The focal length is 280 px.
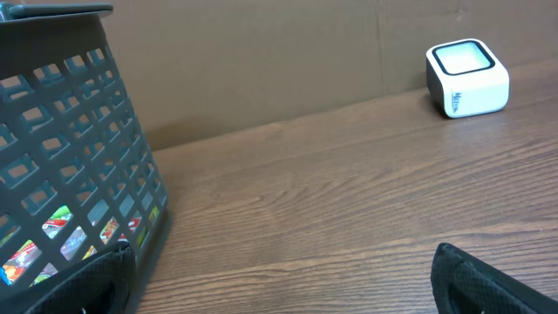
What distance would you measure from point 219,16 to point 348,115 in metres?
0.317

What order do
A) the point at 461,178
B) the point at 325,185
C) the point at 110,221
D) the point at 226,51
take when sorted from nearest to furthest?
the point at 110,221 < the point at 461,178 < the point at 325,185 < the point at 226,51

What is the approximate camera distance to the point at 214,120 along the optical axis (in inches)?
25.68

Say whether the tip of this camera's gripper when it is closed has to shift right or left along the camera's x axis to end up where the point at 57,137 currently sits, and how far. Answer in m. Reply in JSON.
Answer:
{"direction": "left", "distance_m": 0.178}

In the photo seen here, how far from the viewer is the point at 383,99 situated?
585 millimetres

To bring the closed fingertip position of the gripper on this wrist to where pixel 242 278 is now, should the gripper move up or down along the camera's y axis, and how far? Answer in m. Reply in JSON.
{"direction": "down", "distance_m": 0.094}

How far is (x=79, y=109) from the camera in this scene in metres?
0.248

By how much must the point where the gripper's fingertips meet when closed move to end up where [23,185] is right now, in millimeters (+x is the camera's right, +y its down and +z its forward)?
(-169, -16, 90)

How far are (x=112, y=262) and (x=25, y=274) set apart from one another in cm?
15.3

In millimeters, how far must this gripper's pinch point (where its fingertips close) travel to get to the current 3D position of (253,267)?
229

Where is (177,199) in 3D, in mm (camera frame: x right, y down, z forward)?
(-170, 68, 466)

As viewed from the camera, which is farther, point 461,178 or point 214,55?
point 214,55

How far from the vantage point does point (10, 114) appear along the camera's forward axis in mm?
184

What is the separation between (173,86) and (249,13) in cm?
22.7

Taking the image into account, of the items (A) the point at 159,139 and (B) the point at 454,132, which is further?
(A) the point at 159,139

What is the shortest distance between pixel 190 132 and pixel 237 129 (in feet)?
0.371

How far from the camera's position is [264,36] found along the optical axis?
0.558 m

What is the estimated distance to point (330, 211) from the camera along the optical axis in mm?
350

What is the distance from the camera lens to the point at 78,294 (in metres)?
0.067

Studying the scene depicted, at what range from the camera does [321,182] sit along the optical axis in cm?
40.2

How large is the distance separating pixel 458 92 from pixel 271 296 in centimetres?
39.9

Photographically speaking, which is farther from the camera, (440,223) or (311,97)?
(311,97)

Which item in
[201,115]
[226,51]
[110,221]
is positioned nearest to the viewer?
[110,221]

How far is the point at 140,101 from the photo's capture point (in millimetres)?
639

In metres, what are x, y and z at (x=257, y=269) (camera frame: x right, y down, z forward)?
(-0.024, 0.120, 0.303)

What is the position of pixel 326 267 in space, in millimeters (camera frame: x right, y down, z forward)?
(46, 110, 283)

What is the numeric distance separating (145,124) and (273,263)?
1.692 feet
